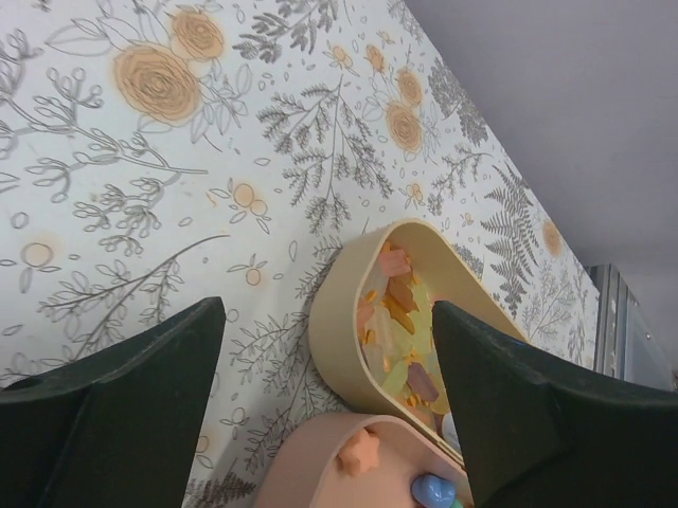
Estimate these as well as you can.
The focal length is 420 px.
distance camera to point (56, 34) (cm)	17.1
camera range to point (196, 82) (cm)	20.9
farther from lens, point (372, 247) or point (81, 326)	point (372, 247)
